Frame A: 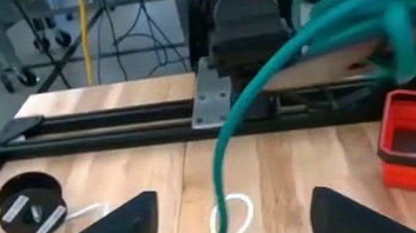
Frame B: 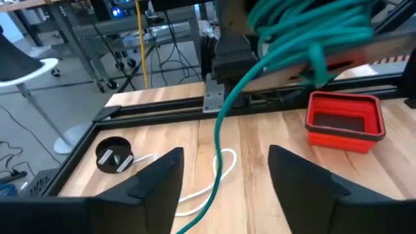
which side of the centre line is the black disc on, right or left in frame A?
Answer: left
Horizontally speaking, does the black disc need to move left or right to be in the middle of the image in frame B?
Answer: right
